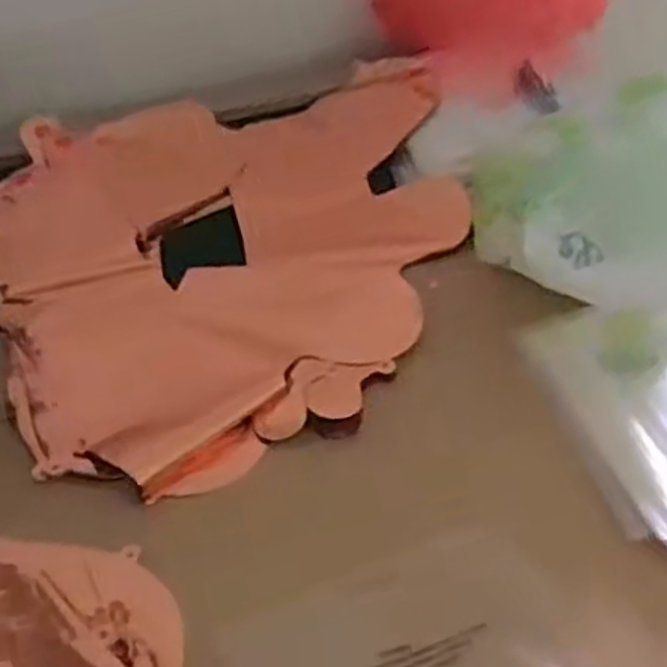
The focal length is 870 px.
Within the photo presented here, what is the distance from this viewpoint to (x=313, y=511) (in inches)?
22.34

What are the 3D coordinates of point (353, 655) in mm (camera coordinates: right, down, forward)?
(12, 191, 494)

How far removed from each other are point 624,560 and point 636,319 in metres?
0.208

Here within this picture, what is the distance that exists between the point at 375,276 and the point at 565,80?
0.389 metres

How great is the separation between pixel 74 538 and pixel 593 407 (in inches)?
14.28

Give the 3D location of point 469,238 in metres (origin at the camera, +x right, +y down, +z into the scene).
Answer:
(0.113, -0.074, 0.744)

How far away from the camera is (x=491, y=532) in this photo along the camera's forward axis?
54.2 cm

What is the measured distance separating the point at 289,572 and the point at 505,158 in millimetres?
358

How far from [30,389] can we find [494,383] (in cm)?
34.4

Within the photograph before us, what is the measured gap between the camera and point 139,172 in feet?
2.835

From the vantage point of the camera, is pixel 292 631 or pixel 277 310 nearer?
pixel 292 631

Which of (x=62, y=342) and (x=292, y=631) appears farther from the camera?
(x=62, y=342)

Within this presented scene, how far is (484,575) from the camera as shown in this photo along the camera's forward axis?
52.3 centimetres

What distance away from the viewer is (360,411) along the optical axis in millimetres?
608

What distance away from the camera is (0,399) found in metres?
0.656

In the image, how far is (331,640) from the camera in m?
0.500

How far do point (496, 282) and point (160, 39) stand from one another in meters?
0.441

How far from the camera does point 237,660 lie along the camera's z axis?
491 millimetres

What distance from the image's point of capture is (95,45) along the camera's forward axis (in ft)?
2.951

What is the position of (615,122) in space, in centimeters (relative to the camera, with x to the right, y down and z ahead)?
(20.5, -14.7, 66.3)
